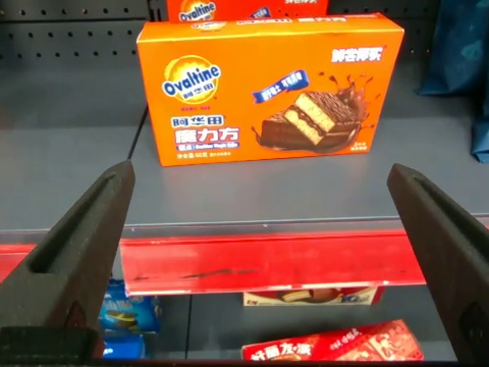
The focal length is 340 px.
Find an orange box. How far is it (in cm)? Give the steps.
Pixel: (267, 87)
Opposite edges: (145, 95), (388, 86)
Span in the image = sqrt((388 - 145)^2 + (95 - 86)^2) = 243 px
True span: about 17.5 cm
Distance from the camera = focal length * true span / span in the image = 340 * 17.5 / 243 = 24.5 cm
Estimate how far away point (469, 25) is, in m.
0.321
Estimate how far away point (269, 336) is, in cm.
58.0
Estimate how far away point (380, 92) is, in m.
0.248
